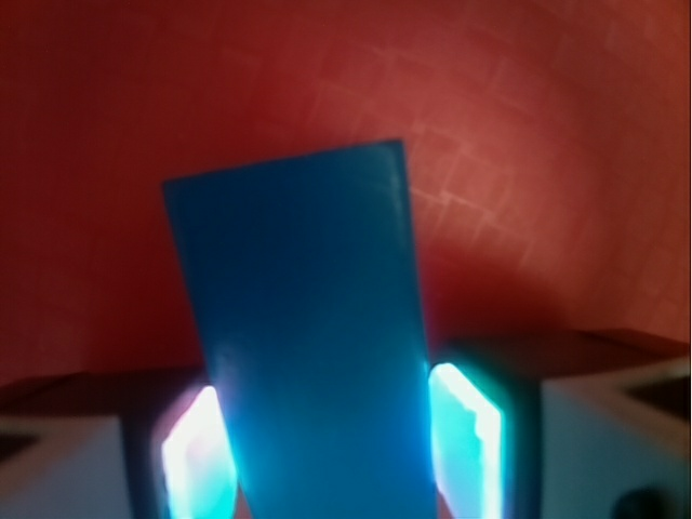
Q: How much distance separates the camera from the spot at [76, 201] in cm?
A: 6.9cm
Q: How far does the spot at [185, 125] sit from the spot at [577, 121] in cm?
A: 7.8cm
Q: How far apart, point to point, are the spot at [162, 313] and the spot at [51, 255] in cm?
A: 2.6cm
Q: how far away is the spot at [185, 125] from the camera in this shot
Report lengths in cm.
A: 6.7cm
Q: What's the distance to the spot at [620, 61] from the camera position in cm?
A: 6.5cm
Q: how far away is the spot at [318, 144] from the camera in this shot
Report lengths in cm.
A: 6.8cm
